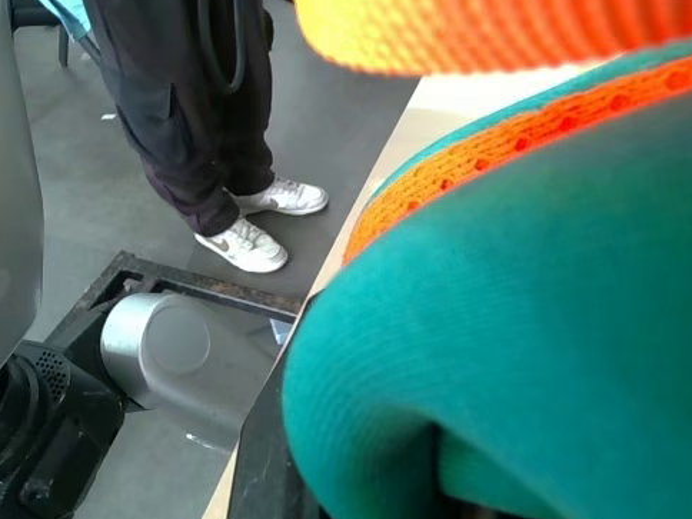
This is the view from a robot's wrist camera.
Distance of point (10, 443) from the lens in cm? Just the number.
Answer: 24.8
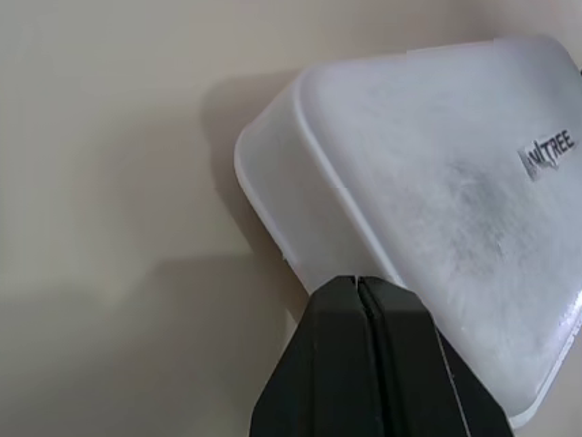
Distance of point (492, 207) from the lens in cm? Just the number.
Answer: 12.4
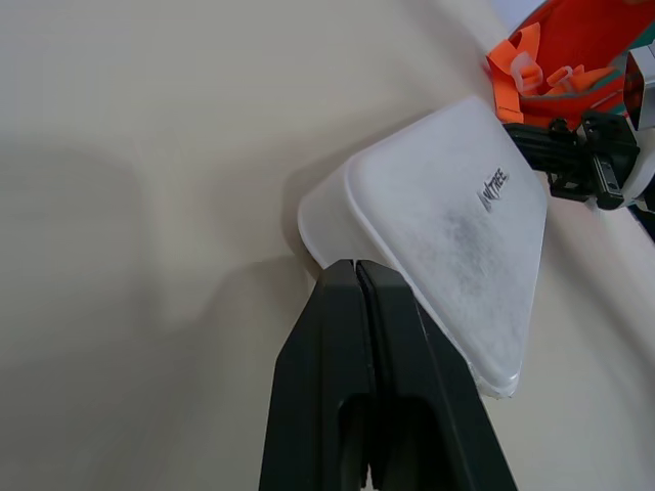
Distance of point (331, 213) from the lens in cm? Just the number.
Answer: 11.3
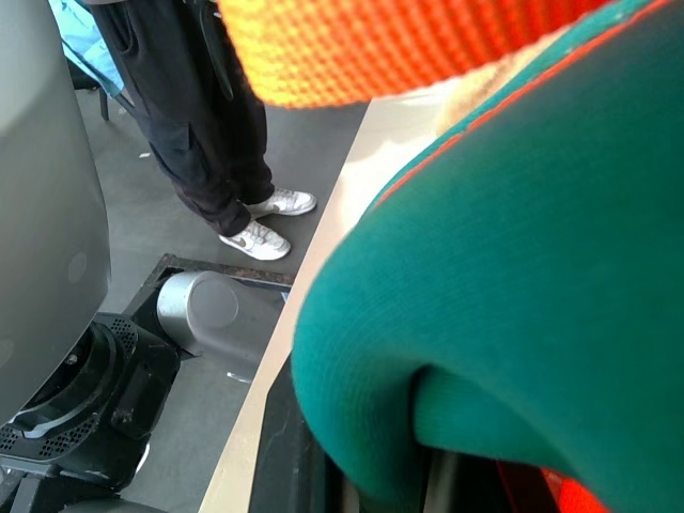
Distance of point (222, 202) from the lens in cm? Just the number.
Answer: 98.9
